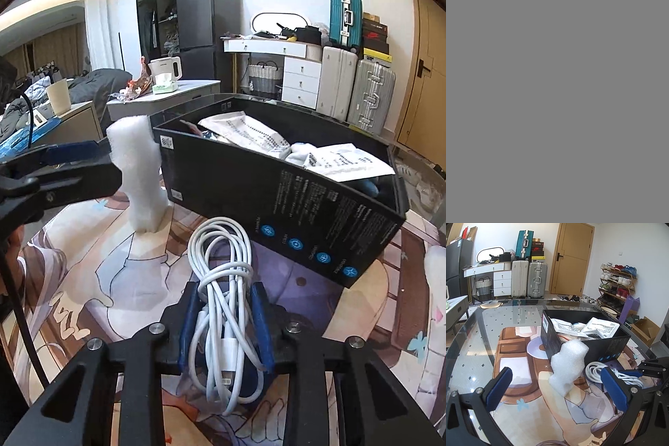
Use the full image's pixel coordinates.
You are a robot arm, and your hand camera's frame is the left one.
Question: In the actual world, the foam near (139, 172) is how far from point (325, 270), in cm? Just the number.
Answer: 14.5

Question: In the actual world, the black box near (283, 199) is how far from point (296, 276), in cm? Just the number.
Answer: 5.8

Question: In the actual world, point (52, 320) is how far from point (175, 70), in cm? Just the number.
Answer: 146.4

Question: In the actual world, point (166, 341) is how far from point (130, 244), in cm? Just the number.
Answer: 11.1

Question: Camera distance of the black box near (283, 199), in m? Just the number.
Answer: 0.120

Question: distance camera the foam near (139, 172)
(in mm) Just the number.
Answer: 130

